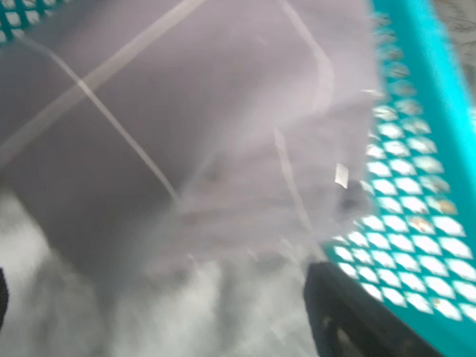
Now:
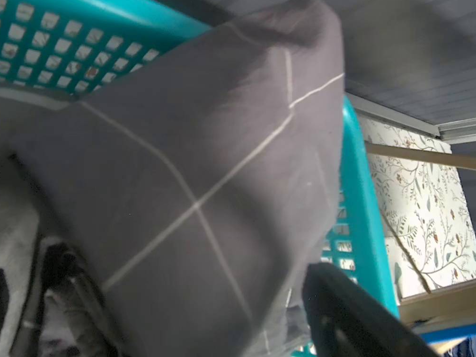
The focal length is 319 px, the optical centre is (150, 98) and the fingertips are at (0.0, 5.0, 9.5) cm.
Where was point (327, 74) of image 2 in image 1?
out of view
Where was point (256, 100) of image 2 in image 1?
out of view
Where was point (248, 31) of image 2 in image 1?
out of view
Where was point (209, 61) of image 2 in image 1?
out of view
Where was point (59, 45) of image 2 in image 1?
out of view
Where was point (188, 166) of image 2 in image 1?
[73, 55]
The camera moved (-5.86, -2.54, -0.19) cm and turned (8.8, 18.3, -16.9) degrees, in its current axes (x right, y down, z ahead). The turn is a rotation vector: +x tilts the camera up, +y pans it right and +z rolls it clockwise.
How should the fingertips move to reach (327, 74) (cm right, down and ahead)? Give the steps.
In image 1: out of view, so can't triangulate
Depth by eye ≈ 16.3 cm
Right of the camera = (x - centre x) × depth / focal length = (327 - 150) × 16.3 / 319 = 9.0 cm
Down from the camera = (y - centre y) × depth / focal length = (74 - 98) × 16.3 / 319 = -1.2 cm
Offset = (right, down, depth) - fingertips = (9.0, -1.2, 16.3) - (0.0, 5.0, 9.5) = (9.0, -6.2, 6.8) cm
Would closing now pinch that exact spot? no
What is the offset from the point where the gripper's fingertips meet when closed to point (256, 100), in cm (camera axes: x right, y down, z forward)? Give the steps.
In image 1: out of view, so can't triangulate
Depth by eye ≈ 12.2 cm
Right of the camera = (x - centre x) × depth / focal length = (256 - 150) × 12.2 / 319 = 4.1 cm
Down from the camera = (y - centre y) × depth / focal length = (100 - 98) × 12.2 / 319 = 0.1 cm
Offset = (right, down, depth) - fingertips = (4.1, 0.1, 12.2) - (0.0, 5.0, 9.5) = (4.1, -4.9, 2.7) cm
Would closing now pinch that exact spot? no
